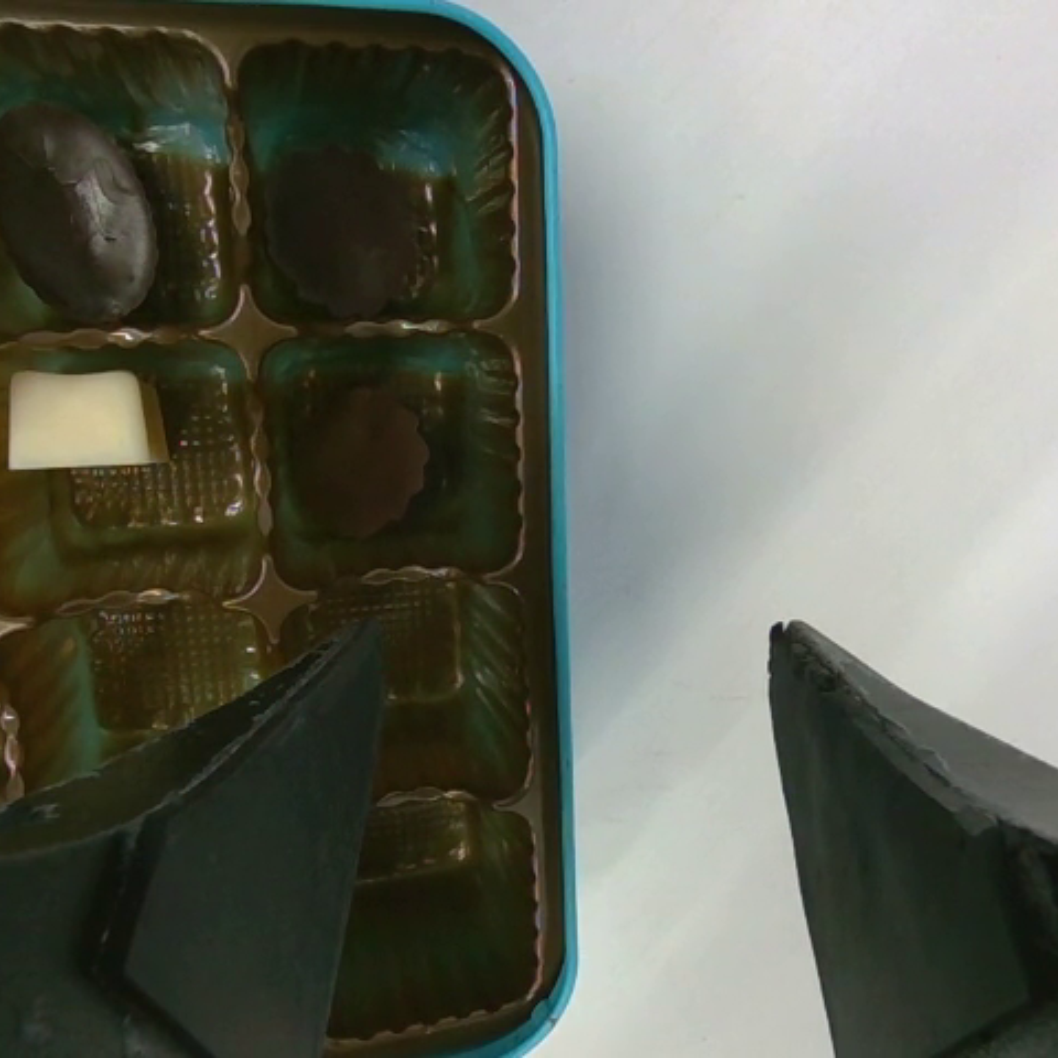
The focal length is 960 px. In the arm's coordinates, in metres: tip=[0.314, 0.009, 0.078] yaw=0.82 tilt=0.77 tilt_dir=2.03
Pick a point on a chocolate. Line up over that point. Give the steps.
Chocolate: pixel (71, 214)
Spot straight below the gripper: (548, 618)
Error right in the image ≈ -0.072 m
Error up in the image ≈ 0.067 m
Image right, in the arm's axes = (cos(yaw), sin(yaw)) = (cos(0.82), sin(0.82)) = (0.682, 0.731)
Image up, in the arm's axes = (-sin(yaw), cos(yaw)) = (-0.731, 0.682)
Move = error right · image right + error up · image up = -0.072 · (0.682, 0.731) + 0.067 · (-0.731, 0.682) = (-0.098, -0.007) m
Goal = tip + move = (0.314, 0.009) + (-0.098, -0.007) = (0.216, 0.002) m
Distance to move = √((-0.098)² + (-0.007)²) = 0.098 m
Lined up already (within 0.02 m)? 0.098 ≥ 0.02, so no
